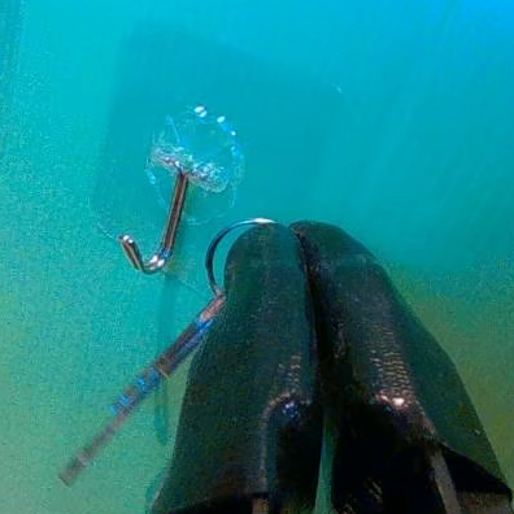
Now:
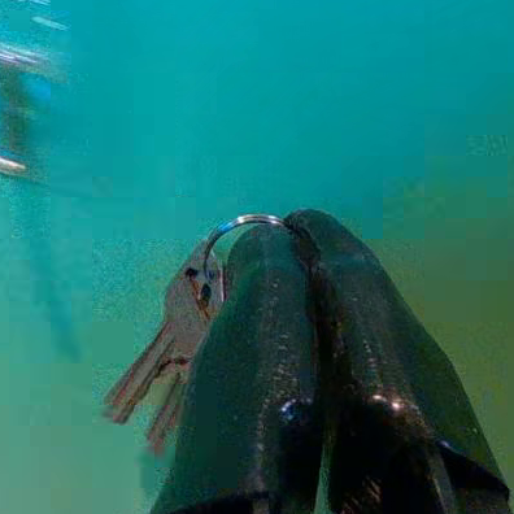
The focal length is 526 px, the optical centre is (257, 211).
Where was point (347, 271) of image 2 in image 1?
on the gripper
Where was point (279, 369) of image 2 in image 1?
on the gripper
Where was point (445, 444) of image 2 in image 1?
on the gripper
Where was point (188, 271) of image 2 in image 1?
hidden
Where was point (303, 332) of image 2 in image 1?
on the gripper
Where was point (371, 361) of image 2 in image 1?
on the gripper
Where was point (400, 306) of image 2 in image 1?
on the gripper
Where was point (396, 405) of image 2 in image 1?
on the gripper
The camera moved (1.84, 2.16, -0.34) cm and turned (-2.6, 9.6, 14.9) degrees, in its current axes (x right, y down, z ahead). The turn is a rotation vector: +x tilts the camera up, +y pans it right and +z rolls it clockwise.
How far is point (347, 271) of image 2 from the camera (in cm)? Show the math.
Match in image 1: it moves with the camera, so can't triangulate
Depth: about 7.5 cm
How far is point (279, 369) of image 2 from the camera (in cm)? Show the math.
Match in image 1: it moves with the camera, so can't triangulate
Depth: about 6.1 cm
